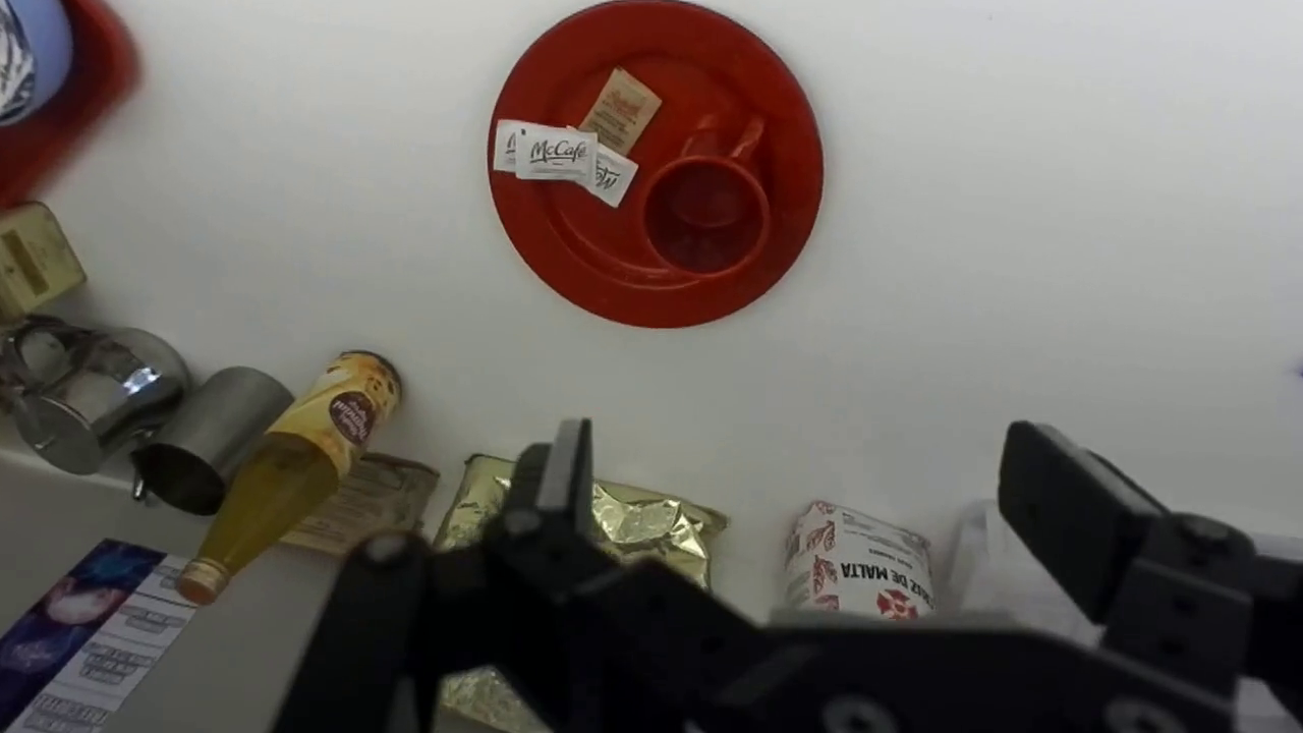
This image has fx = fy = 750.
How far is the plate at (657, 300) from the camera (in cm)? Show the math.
Real size ≈ 26.0 cm
Opposite edges: (489, 164), (824, 164)
Size in the image = 824 - 489 = 335 px
Distance = focal length * real size / size in the image = 750 * 26.0 / 335 = 58.2 cm
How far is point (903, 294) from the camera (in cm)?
60.9
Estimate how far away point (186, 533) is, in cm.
81.3
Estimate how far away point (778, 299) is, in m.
0.631
